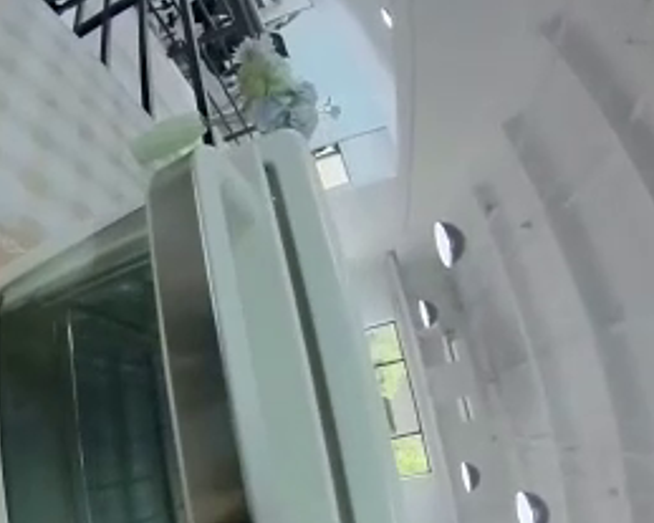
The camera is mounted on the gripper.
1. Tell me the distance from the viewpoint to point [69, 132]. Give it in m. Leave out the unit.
0.459
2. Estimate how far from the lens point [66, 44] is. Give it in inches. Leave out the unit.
20.0
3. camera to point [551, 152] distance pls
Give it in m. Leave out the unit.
4.268
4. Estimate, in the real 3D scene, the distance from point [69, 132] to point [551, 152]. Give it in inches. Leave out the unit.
193.0
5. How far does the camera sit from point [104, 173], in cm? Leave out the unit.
51.5
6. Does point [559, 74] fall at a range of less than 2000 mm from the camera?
nope
